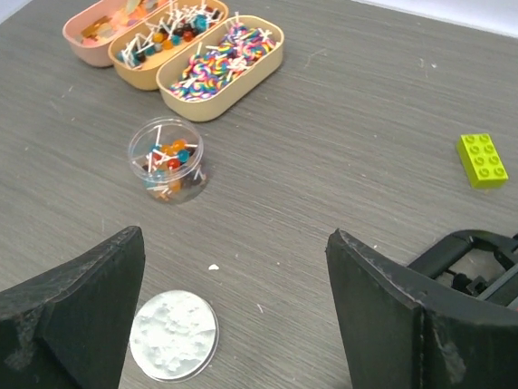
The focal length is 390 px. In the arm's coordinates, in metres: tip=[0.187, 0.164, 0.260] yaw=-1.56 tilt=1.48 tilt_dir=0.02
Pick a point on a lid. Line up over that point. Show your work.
Lid: pixel (174, 335)
Where the gripper would land: (262, 367)
Offset right in the picture: about -0.082 m
Offset up in the picture: about 0.028 m
Picture right, in the arm's axes = (cos(yaw), sin(yaw)) = (cos(-1.56), sin(-1.56)) = (0.011, -1.000)
Picture up, in the arm's axes = (-sin(yaw), cos(yaw)) = (1.000, 0.011)
Move = offset right * picture right + offset up * picture up = -0.082 * (0.011, -1.000) + 0.028 * (1.000, 0.011) = (0.027, 0.082) m
Target = tip + move = (0.187, 0.164) + (0.027, 0.082) = (0.214, 0.246) m
Length of the move = sqrt(0.027^2 + 0.082^2) = 0.086 m
Lined up already (within 0.02 m)? 0.086 >= 0.02, so no
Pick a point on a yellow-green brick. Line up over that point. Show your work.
Yellow-green brick: pixel (483, 160)
Where the gripper would land: (262, 367)
Offset right in the picture: about 0.254 m
Offset up in the picture: about 0.203 m
Picture right, in the arm's axes = (cos(yaw), sin(yaw)) = (cos(-1.56), sin(-1.56)) = (0.011, -1.000)
Picture up, in the arm's axes = (-sin(yaw), cos(yaw)) = (1.000, 0.011)
Move = offset right * picture right + offset up * picture up = 0.254 * (0.011, -1.000) + 0.203 * (1.000, 0.011) = (0.206, -0.252) m
Target = tip + move = (0.187, 0.164) + (0.206, -0.252) = (0.393, -0.088) m
Length of the move = sqrt(0.206^2 + (-0.252)^2) = 0.325 m
Lined up already (within 0.02 m)? 0.325 >= 0.02, so no
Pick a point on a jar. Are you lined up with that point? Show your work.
Jar: pixel (166, 160)
Where the gripper would land: (262, 367)
Offset right in the picture: about -0.103 m
Offset up in the picture: about 0.218 m
Picture right, in the arm's axes = (cos(yaw), sin(yaw)) = (cos(-1.56), sin(-1.56)) = (0.011, -1.000)
Picture up, in the arm's axes = (-sin(yaw), cos(yaw)) = (1.000, 0.011)
Move = offset right * picture right + offset up * picture up = -0.103 * (0.011, -1.000) + 0.218 * (1.000, 0.011) = (0.217, 0.105) m
Target = tip + move = (0.187, 0.164) + (0.217, 0.105) = (0.404, 0.269) m
Length of the move = sqrt(0.217^2 + 0.105^2) = 0.241 m
Lined up (within 0.02 m)? 0.241 >= 0.02, so no
